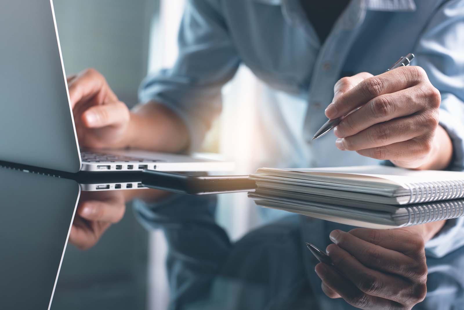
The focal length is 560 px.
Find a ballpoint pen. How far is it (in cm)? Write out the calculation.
Location: (337, 120)
Endpoints: (312, 139), (413, 54)
Size in the image = √((413 - 312)² + (139 - 54)²) = 132 px
Actual size ≈ 13.0 cm
Distance from the camera = focal length · actual size / size in the image = 560 · 13.0 / 132 = 55.2 cm
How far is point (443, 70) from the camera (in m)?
0.798
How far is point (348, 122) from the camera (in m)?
0.537
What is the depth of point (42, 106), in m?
0.555
